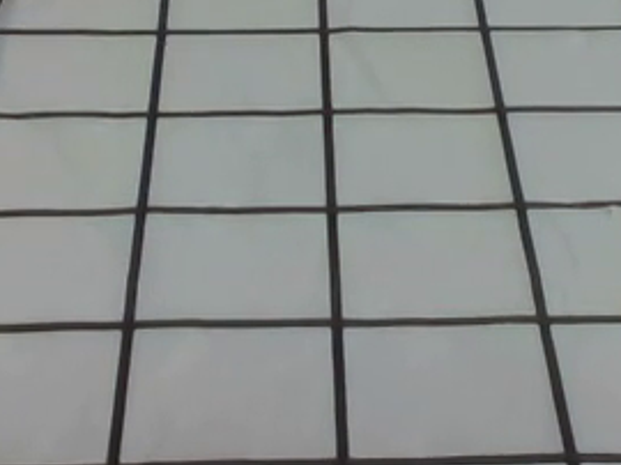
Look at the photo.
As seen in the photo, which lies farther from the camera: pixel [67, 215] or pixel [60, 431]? pixel [67, 215]
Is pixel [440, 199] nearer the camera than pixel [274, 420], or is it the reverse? pixel [274, 420]
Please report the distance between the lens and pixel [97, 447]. ~31.7 centimetres
